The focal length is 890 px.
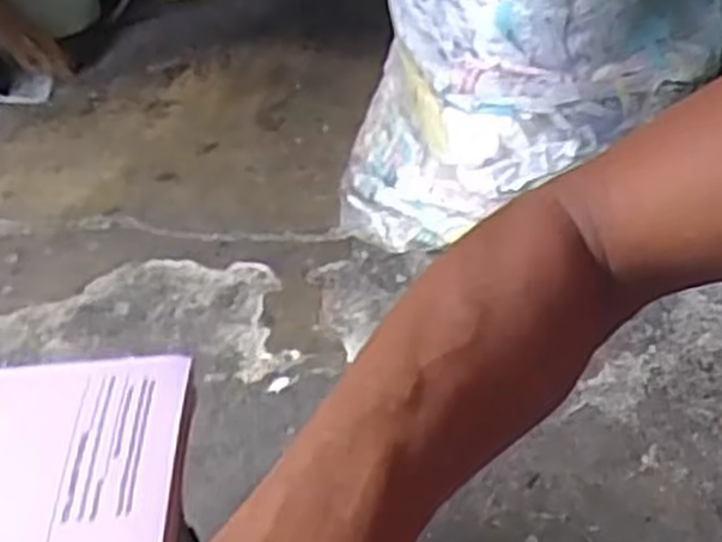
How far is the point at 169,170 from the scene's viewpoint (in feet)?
6.504

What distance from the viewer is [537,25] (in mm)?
1451

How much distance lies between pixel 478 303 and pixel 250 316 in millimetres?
1349

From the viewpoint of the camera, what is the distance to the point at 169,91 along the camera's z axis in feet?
7.352

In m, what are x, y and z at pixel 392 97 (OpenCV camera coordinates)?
(0.073, -0.369, 1.917)

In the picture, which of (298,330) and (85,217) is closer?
(298,330)

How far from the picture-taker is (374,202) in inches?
72.14

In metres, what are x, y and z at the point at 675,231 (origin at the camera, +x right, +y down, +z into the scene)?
(0.118, -0.015, 0.320)

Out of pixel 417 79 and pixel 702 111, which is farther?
pixel 417 79

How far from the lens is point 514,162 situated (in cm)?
159.5

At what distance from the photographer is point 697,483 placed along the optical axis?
4.358 feet

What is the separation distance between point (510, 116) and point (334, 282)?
459 mm

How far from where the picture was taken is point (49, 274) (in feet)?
5.865

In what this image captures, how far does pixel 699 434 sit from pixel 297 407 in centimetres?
66.6

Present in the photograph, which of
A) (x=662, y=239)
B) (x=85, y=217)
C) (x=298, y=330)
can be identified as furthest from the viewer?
(x=85, y=217)

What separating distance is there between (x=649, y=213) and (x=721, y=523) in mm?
1123

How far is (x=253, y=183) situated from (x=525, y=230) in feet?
5.242

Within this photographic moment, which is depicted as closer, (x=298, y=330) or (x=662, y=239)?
(x=662, y=239)

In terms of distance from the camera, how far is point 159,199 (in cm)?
189.4

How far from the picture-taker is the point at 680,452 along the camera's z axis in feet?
4.537

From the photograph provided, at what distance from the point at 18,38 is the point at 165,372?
193.0 cm

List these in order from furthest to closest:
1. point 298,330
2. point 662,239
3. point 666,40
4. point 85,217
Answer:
point 85,217
point 298,330
point 666,40
point 662,239

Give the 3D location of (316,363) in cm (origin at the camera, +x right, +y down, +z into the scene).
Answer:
(-6.7, 15.8, 157.7)
